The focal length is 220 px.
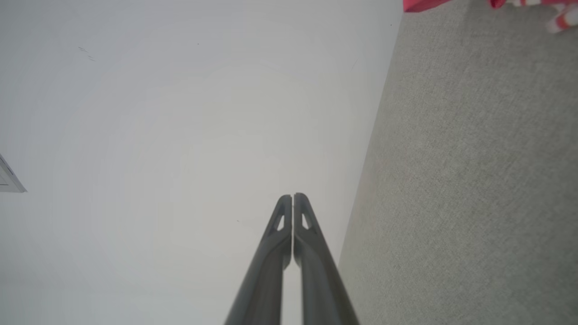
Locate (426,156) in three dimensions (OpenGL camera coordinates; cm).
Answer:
(13.5, 0.5, -21.9)

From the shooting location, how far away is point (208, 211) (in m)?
0.653

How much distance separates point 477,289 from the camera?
0.154m

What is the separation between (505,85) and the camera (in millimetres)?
140

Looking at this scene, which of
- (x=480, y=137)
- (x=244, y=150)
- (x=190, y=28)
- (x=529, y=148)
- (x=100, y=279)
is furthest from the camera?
(x=100, y=279)

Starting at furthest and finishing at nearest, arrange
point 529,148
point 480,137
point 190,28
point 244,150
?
point 244,150, point 190,28, point 480,137, point 529,148

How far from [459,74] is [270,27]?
1.338 feet

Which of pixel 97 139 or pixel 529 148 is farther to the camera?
pixel 97 139

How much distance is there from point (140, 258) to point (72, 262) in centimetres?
23.1

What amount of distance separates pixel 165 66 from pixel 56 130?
33.1cm

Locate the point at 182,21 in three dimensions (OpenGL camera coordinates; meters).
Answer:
(-0.218, 0.290, -0.453)

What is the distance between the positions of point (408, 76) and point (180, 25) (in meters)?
0.451

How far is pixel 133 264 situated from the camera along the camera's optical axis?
2.345 ft

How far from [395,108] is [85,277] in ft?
3.437

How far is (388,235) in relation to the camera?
11.21 inches

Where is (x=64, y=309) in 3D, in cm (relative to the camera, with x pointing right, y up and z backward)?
(-82.4, -54.6, -77.2)

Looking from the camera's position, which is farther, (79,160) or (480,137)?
(79,160)

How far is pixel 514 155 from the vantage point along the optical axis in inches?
5.25

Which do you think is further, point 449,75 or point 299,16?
point 299,16

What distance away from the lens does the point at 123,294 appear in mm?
766

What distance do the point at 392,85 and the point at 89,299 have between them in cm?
114.4

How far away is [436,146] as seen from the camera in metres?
0.205

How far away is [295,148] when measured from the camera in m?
0.577
